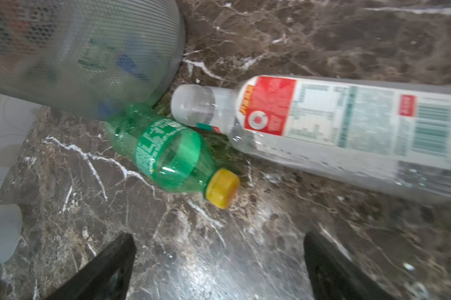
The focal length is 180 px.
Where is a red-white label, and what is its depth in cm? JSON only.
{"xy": [267, 110], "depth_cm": 13.0}
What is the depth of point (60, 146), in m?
0.33
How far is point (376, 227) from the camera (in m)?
0.14
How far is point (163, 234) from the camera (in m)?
0.21
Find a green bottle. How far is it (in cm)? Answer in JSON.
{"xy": [169, 152], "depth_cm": 16.1}
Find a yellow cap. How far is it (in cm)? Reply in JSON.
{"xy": [223, 184], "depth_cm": 14.9}
